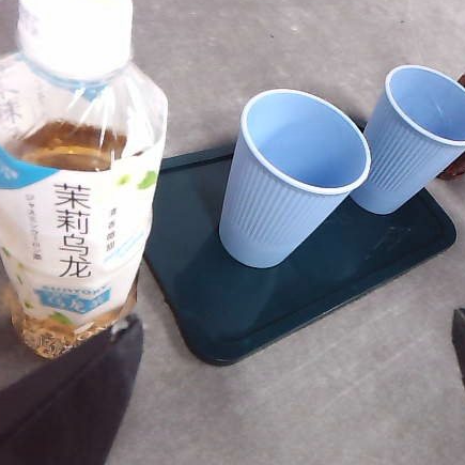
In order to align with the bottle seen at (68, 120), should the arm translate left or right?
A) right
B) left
B
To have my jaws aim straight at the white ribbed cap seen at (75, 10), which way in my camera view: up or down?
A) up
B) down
A
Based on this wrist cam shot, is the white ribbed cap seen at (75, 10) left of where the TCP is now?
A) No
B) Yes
B
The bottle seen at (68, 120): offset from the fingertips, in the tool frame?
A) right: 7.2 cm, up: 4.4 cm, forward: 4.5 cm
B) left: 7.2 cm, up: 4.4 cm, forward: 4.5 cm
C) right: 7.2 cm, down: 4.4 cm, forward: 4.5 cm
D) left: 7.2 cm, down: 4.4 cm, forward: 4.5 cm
B
